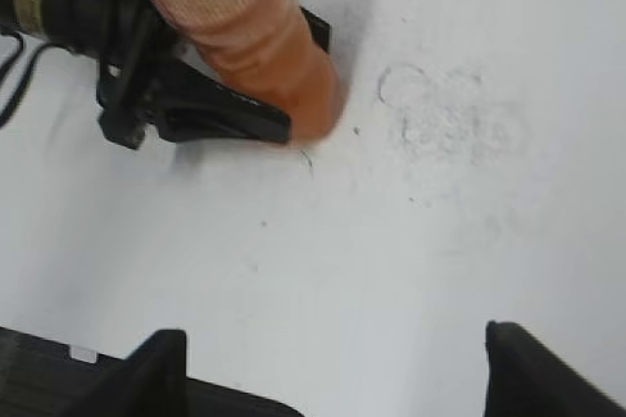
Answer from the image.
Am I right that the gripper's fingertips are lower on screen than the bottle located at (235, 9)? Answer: Yes.
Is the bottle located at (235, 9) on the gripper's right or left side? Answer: Going by the photo, left.
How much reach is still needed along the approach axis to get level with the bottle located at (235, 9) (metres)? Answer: Estimated 0.189 m.
